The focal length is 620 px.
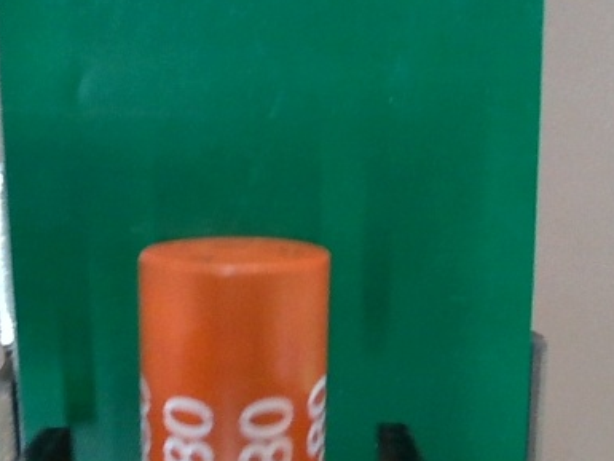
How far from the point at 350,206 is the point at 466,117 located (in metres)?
0.04

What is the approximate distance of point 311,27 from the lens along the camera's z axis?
164 mm

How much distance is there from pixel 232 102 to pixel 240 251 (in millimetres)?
44

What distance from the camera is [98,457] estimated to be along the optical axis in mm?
166

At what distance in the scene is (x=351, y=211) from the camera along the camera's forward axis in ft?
0.57

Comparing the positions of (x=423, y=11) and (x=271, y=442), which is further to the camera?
(x=423, y=11)

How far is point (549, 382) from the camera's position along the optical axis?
0.926 ft

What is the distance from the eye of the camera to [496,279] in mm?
185

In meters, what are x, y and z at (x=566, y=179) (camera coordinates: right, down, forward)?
(0.111, -0.022, 0.271)

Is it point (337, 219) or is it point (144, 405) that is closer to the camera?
point (144, 405)

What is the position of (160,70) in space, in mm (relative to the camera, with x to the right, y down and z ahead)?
(-38, -41, 156)

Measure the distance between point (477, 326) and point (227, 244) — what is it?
0.08 meters

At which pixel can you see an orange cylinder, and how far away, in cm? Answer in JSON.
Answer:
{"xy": [233, 399], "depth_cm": 12.4}

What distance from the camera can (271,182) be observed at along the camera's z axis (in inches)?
6.57

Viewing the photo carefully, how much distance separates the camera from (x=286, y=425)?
5.17 inches

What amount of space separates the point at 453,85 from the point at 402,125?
18mm

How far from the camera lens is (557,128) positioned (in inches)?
10.50
